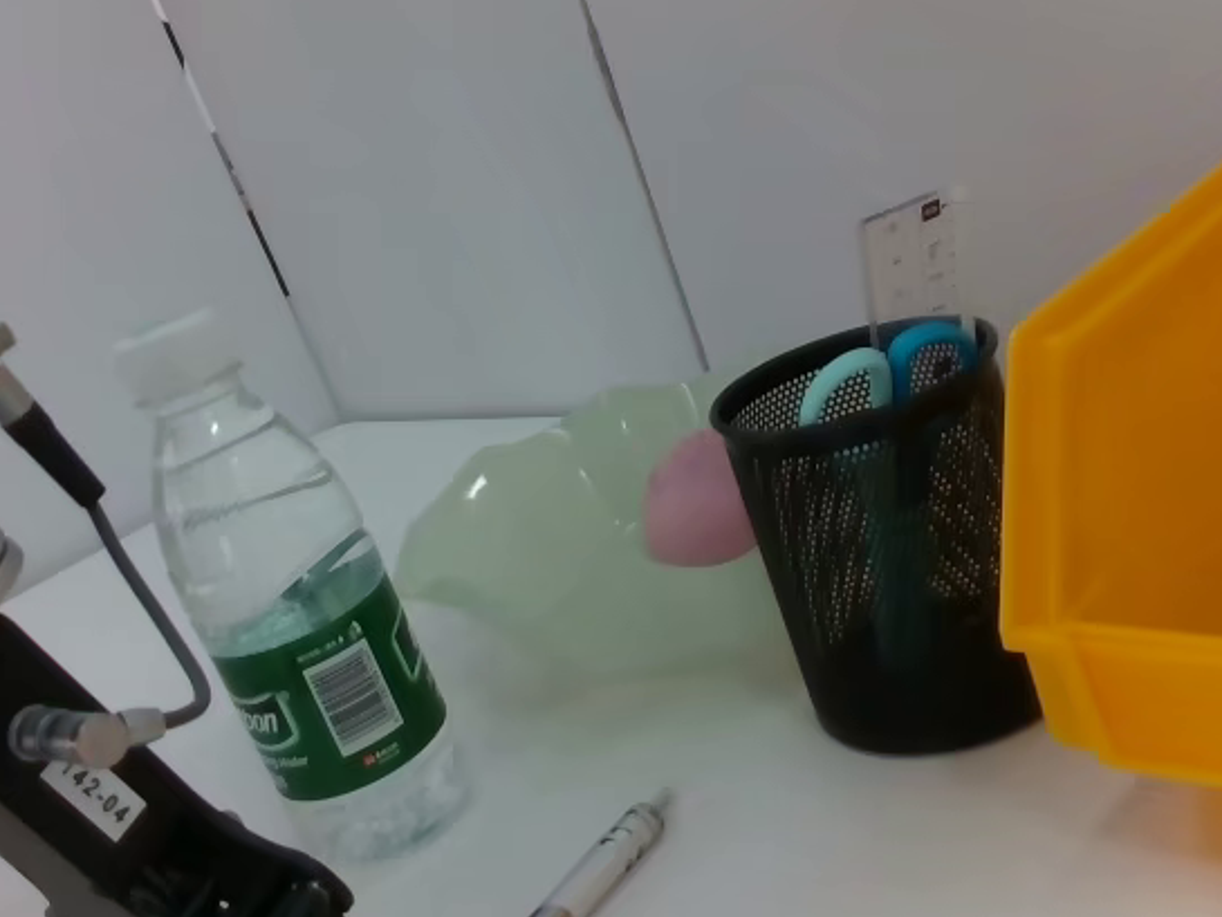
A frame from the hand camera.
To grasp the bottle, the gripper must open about 58 millimeters.
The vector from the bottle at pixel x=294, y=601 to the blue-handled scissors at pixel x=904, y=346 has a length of 191 millimeters.
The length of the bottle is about 175 millimeters.
